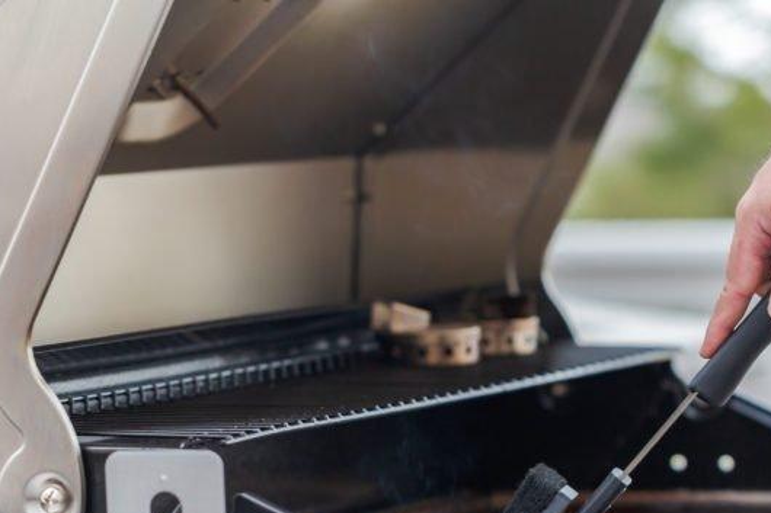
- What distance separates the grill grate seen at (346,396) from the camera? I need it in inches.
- That's 99.0 inches.
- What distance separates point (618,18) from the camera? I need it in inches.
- That's 111.9 inches.
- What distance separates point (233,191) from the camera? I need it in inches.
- That's 105.8 inches.
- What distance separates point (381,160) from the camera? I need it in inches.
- That's 113.0 inches.
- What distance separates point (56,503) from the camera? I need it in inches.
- That's 89.6 inches.
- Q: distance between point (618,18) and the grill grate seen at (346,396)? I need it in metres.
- Roughly 0.557 metres in a straight line.
